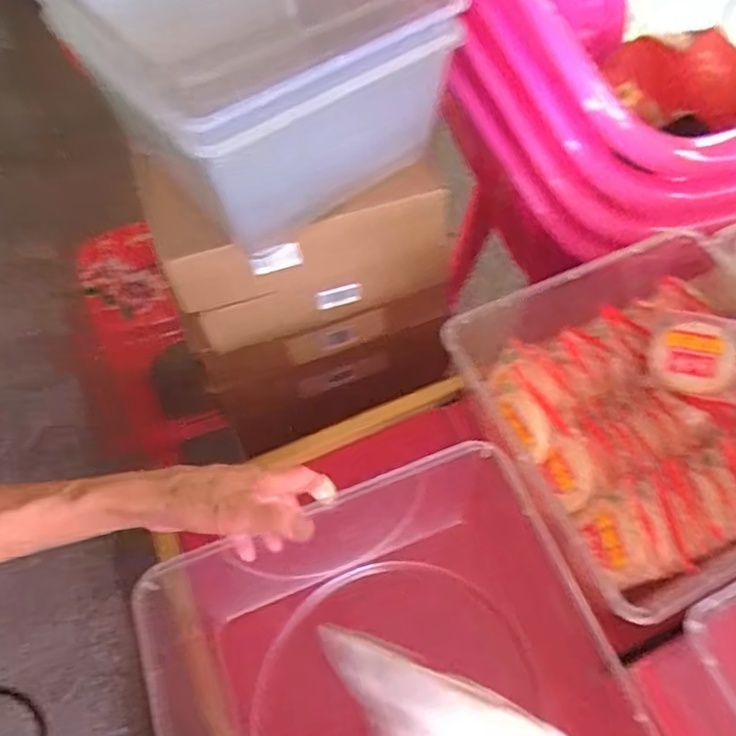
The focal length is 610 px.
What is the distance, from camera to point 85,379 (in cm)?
144.2

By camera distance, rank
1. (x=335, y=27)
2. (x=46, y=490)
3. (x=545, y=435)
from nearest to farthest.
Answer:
(x=46, y=490)
(x=335, y=27)
(x=545, y=435)

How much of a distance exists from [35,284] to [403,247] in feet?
3.508

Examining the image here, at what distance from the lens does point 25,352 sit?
4.746 ft

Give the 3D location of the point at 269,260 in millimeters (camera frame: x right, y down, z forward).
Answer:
(-102, -113, 651)

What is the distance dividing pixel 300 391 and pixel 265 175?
1.285 ft

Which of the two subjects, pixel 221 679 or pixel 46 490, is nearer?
pixel 46 490

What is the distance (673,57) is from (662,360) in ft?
2.728

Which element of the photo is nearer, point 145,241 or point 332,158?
point 332,158

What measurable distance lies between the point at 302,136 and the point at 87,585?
3.457ft

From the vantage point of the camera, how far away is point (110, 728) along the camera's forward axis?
110.8cm

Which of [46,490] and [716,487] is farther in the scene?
[716,487]

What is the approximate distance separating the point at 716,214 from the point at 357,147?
543mm

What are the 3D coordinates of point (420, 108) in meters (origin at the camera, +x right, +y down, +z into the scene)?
(0.055, -0.263, 0.618)

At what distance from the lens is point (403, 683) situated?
0.790 ft

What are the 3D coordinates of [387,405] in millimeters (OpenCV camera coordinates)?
(22, 42, 660)

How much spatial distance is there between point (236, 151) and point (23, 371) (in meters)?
1.178

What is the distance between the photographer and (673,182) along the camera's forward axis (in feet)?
2.617

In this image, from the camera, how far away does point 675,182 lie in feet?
2.613

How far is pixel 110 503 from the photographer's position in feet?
1.359

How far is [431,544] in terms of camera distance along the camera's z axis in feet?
1.912

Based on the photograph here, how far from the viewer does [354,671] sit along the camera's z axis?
0.246 metres

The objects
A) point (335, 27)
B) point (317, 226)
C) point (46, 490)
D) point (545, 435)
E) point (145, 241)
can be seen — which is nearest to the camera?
point (46, 490)
